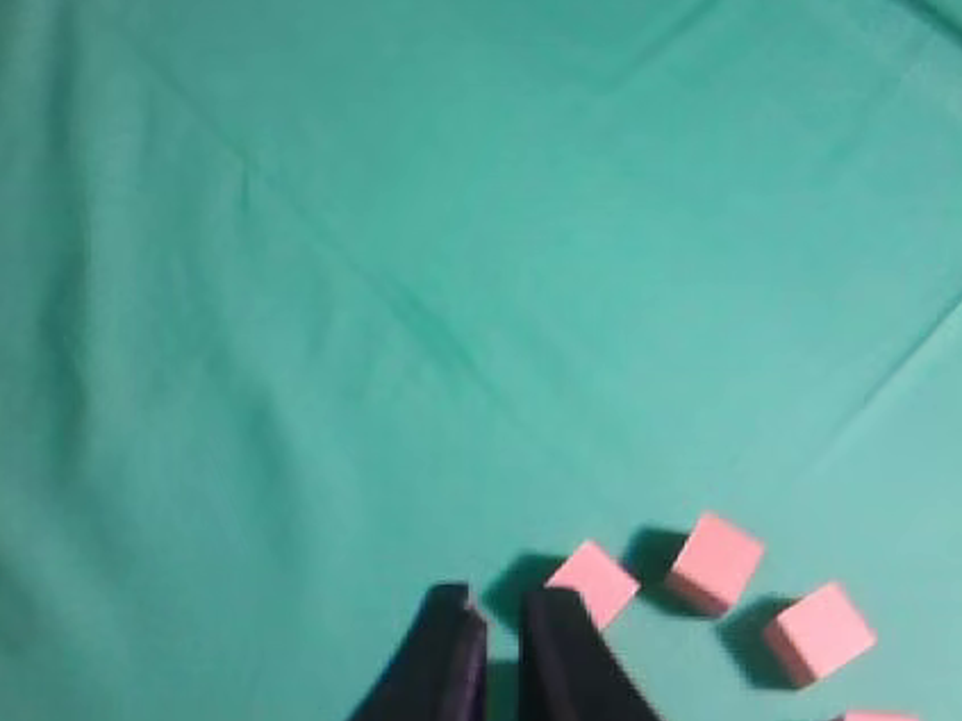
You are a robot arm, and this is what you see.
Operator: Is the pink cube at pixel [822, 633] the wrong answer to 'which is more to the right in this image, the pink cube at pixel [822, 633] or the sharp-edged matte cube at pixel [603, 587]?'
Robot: no
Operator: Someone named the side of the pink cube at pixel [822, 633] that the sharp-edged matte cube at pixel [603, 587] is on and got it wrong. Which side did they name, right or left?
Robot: right
